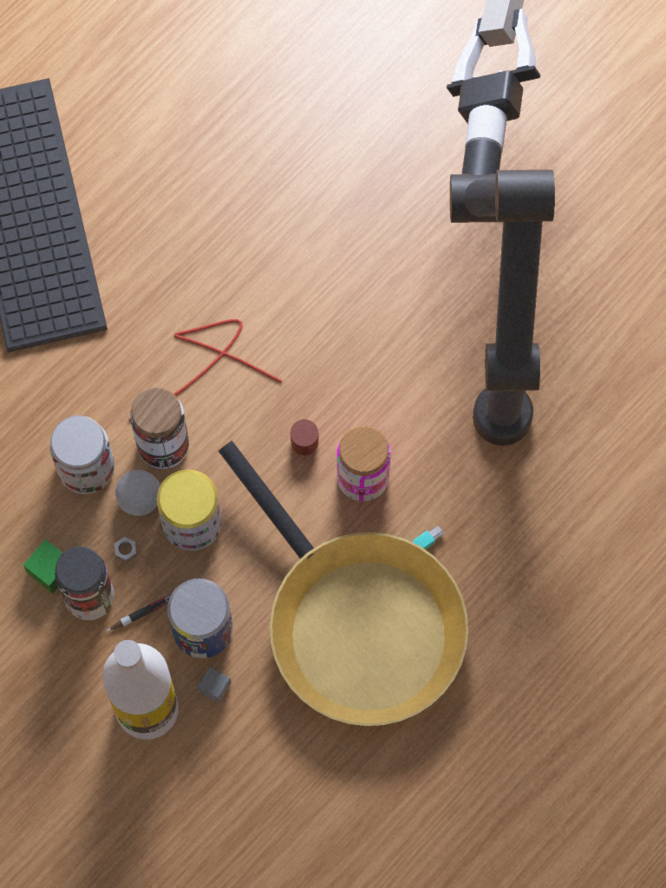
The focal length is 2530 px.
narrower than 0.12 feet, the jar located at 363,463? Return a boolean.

false

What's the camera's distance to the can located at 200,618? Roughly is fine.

10 feet

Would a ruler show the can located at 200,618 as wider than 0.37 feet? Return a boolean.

false

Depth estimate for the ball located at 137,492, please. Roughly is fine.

10 feet

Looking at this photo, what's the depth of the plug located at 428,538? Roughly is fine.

10 feet

